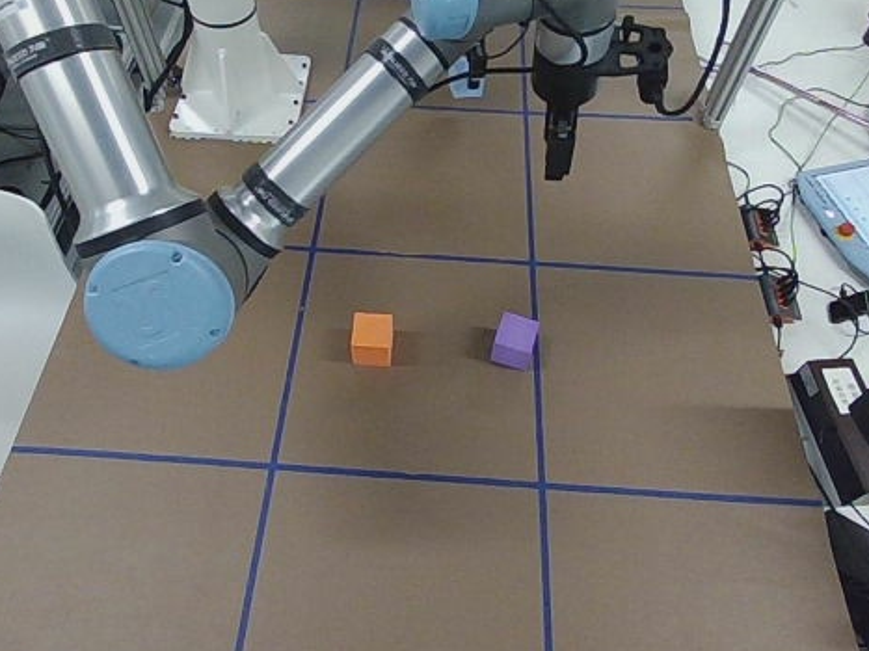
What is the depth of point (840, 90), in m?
1.662
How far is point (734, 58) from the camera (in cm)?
130.1
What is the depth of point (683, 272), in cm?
122.4
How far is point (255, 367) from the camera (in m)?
1.115
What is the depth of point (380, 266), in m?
1.229
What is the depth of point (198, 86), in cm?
146.0
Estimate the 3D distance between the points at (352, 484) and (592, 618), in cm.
36.9
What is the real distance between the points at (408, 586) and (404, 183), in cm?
73.2
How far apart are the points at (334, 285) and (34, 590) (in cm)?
61.9
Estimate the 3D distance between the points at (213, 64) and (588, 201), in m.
0.783
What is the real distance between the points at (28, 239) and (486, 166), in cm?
97.0
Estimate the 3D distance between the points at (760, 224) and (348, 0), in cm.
107.4
